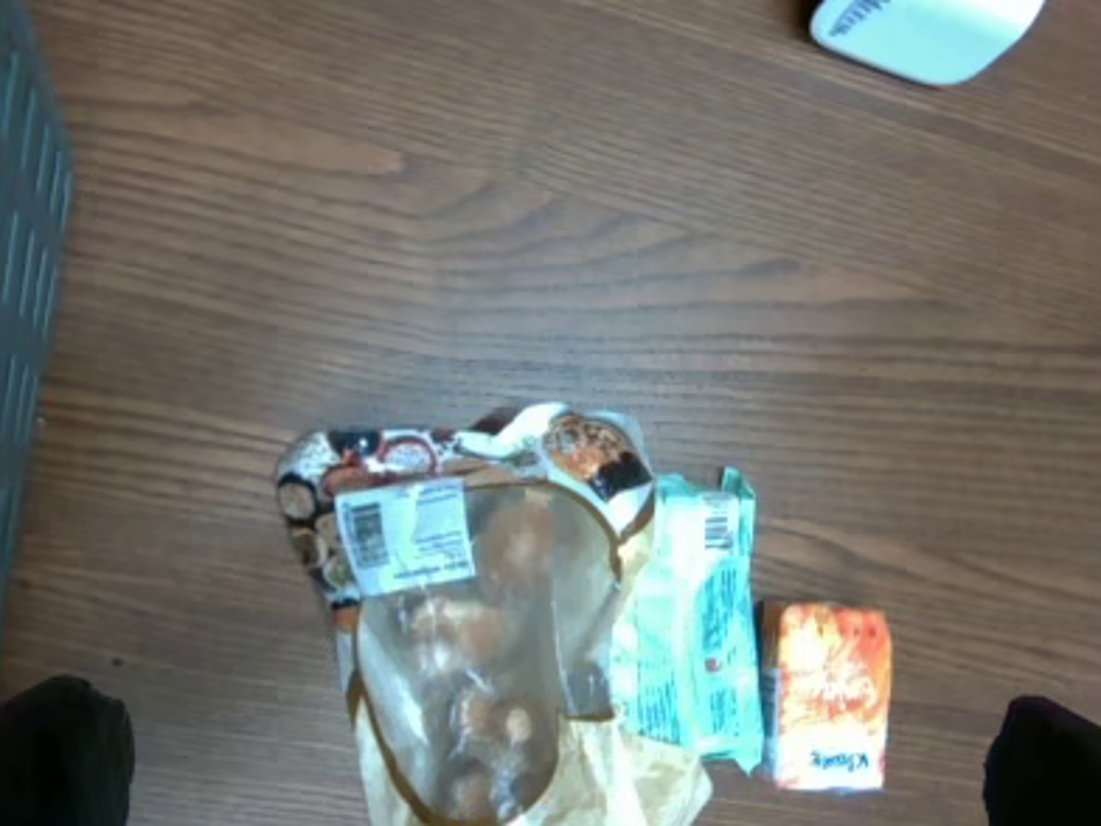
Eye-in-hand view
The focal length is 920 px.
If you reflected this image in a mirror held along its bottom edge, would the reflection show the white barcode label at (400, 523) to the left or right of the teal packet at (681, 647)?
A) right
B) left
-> B)
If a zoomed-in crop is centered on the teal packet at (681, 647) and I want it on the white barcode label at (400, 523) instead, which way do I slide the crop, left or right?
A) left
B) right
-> A)
